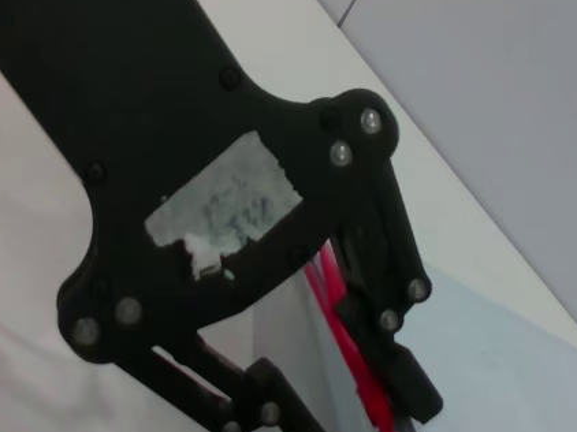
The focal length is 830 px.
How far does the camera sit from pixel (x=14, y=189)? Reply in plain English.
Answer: Looks like 34.8 centimetres.
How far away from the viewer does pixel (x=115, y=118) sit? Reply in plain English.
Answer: Roughly 14.3 centimetres.
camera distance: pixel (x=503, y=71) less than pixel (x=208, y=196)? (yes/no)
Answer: No.
